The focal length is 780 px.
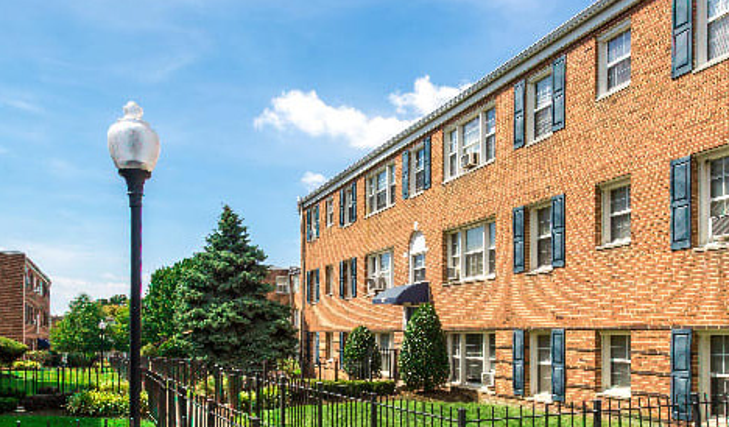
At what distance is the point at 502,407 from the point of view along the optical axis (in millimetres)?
17320

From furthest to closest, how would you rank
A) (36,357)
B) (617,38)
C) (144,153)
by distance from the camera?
(36,357), (617,38), (144,153)

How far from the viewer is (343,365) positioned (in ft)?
93.0

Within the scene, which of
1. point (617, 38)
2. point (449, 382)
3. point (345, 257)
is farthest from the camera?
point (345, 257)

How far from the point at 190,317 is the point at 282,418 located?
1341cm

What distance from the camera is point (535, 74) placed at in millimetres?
18141

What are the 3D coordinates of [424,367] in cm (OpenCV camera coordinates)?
(158, 401, 2037)

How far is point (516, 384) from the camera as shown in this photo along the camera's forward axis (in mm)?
17841

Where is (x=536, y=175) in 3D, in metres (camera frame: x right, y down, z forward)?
(3.95, -0.88, 17.63)

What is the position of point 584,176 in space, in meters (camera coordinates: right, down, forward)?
(4.55, -0.75, 15.83)

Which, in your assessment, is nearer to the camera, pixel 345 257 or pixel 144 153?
pixel 144 153

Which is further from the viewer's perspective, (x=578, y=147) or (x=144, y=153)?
(x=578, y=147)

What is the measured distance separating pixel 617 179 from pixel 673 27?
3093mm

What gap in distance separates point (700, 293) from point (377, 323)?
16.1 metres

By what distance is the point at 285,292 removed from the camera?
189 ft

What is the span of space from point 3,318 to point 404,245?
36444mm

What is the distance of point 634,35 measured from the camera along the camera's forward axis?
14.6m

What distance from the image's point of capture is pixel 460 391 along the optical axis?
20.8 meters

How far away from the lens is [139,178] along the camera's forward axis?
7.16 metres

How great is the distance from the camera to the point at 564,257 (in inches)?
644

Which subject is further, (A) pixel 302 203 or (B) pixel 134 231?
(A) pixel 302 203

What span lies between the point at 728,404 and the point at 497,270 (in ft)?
27.9

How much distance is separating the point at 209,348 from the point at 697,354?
1827cm
